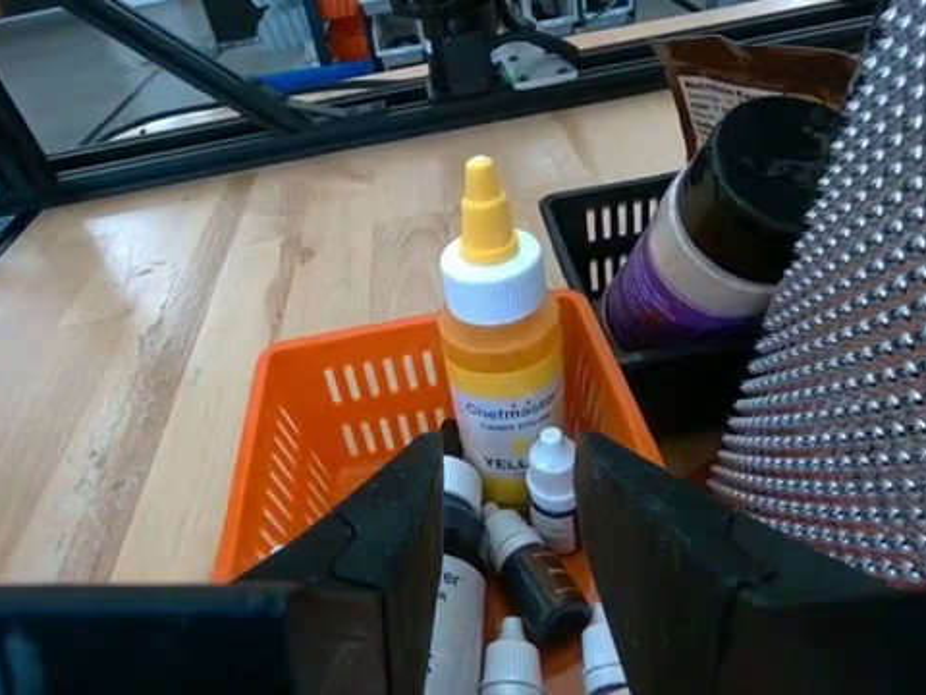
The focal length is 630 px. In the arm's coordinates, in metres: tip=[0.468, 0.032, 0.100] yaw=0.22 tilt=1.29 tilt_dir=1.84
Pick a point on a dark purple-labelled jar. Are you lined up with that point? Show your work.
Dark purple-labelled jar: at (734, 230)
Going straight down, the gripper lands at: (542, 670)
Error right in the image ≈ 0.062 m
Error up in the image ≈ 0.068 m
Image right, in the arm's axes = (cos(yaw), sin(yaw)) = (cos(0.22), sin(0.22)) = (0.976, 0.218)
Image up, in the arm's axes = (-sin(yaw), cos(yaw)) = (-0.218, 0.976)
Move = error right · image right + error up · image up = 0.062 · (0.976, 0.218) + 0.068 · (-0.218, 0.976) = (0.046, 0.080) m
Goal = tip + move = (0.468, 0.032) + (0.046, 0.080) = (0.514, 0.112) m
Length of the move = √(0.046² + 0.080²) = 0.092 m
Lined up (within 0.02 m)? 0.092 ≥ 0.02, so no
